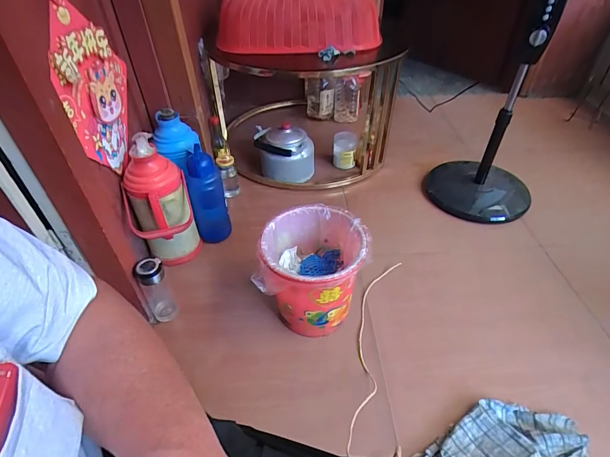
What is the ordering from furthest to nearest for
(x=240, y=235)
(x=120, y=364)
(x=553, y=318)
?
(x=240, y=235) → (x=553, y=318) → (x=120, y=364)

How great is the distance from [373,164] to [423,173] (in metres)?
0.200

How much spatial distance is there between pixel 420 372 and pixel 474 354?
0.150 meters

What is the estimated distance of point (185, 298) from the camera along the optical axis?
1.022 m

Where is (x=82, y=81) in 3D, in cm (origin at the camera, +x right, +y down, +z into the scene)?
(-47.3, -31.3, 77.2)

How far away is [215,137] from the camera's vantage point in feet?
4.344

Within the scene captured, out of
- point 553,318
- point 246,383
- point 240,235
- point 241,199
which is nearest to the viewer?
point 246,383

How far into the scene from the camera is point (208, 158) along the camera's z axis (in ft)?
3.436

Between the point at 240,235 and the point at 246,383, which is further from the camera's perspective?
the point at 240,235

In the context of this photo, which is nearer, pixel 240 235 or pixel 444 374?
pixel 444 374

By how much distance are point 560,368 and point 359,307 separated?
49.2 centimetres

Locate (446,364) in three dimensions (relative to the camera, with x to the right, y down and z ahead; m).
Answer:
(0.349, 0.335, 0.895)

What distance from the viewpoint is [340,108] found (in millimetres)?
1781

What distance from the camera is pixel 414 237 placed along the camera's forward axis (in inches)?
47.26

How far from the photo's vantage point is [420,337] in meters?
0.944

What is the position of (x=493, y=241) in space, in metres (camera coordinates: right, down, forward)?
(0.617, 0.044, 1.190)

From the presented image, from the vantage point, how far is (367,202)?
136.5cm

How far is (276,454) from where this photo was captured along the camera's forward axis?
372 millimetres

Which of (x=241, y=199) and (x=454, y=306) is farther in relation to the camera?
(x=241, y=199)

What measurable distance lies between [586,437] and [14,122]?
46.80 inches

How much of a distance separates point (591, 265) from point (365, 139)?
848 mm

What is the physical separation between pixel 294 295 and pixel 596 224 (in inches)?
42.29

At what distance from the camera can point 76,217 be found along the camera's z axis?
72.6cm
